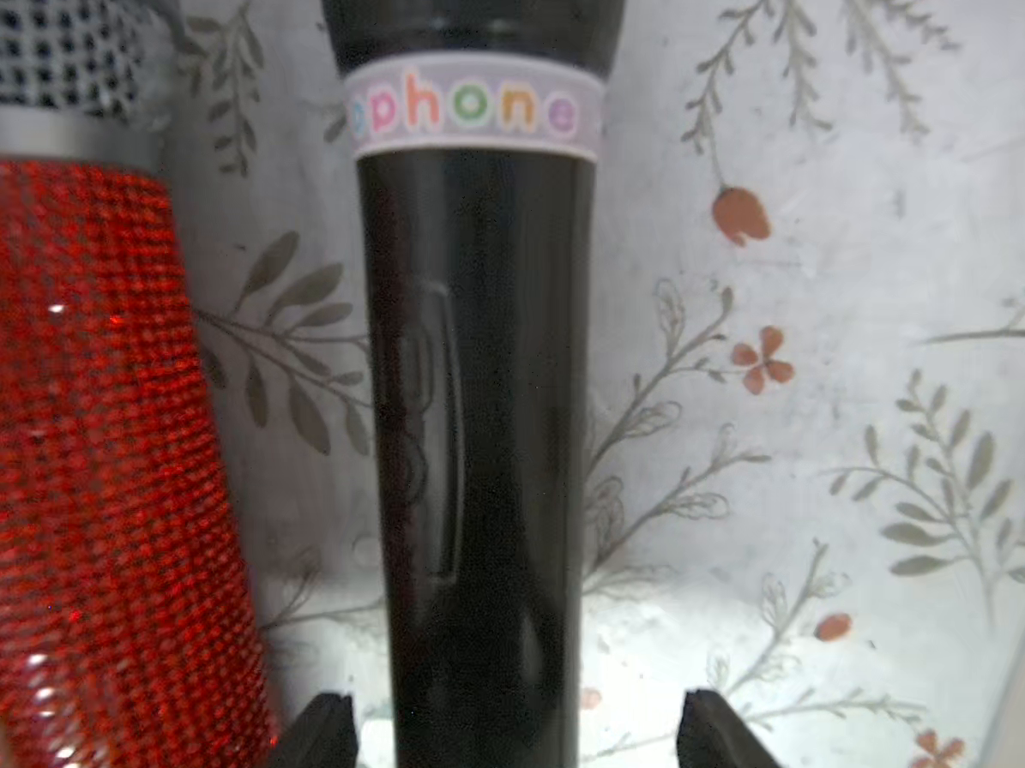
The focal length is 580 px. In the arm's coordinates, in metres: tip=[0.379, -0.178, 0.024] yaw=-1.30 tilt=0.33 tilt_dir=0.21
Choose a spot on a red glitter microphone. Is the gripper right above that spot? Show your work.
Red glitter microphone: at (39, 510)
Where the gripper would land: (530, 721)
Error right in the image: about -0.064 m
Error up in the image: about 0.039 m
Image right, in the arm's axes = (cos(yaw), sin(yaw)) = (cos(-1.30), sin(-1.30)) = (0.267, -0.964)
Image up, in the arm's axes = (-sin(yaw), cos(yaw)) = (0.964, 0.267)
Move = error right * image right + error up * image up = -0.064 * (0.267, -0.964) + 0.039 * (0.964, 0.267) = (0.021, 0.072) m
Goal = tip + move = (0.379, -0.178) + (0.021, 0.072) = (0.400, -0.106) m
Distance to move = sqrt(0.021^2 + 0.072^2) = 0.075 m
Lined up (within 0.02 m)? 0.075 >= 0.02, so no
